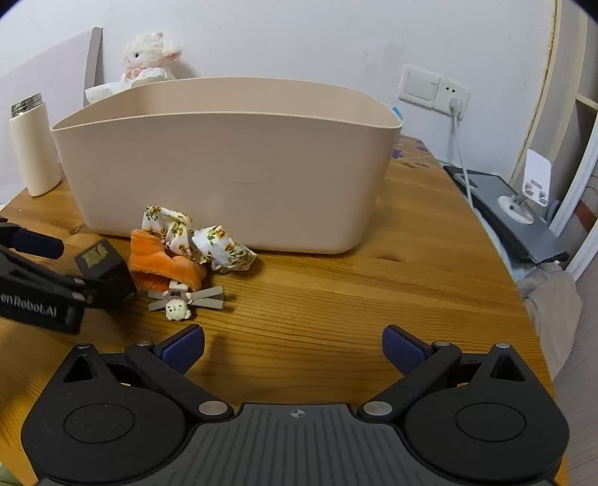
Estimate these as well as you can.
1. Can you measure the phone stand @ column 534, row 194 to the bear clip @ column 179, row 303? (in inches)
23.2
2. Need the farther of the bear clip @ column 179, row 303 and the wall socket @ column 433, row 90 from the camera.
wall socket
3. Find the depth of pixel column 219, row 44. (in inches)
18.6
4. Where along the depth axis is the phone stand @ column 534, row 194, counting from the camera? (in inches)
15.0
5. quick q: pixel column 165, row 261 under 4.4 inches from the cam? Return a boolean.
false
6. Who is nearer to the camera, pixel column 473, row 88 or pixel column 228, row 468?
pixel column 228, row 468
7. Tell me if pixel column 344, row 285 is farther away than pixel column 404, row 71. Return a boolean.
false
